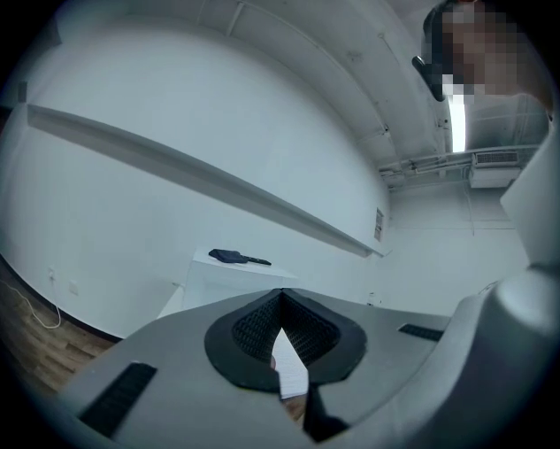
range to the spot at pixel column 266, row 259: 109.0 centimetres
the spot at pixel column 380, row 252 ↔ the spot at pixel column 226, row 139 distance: 294.6 centimetres
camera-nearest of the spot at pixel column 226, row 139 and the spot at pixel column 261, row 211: The spot at pixel column 226, row 139
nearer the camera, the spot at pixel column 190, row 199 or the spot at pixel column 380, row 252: The spot at pixel column 190, row 199
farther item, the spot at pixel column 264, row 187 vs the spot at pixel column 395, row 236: The spot at pixel column 395, row 236
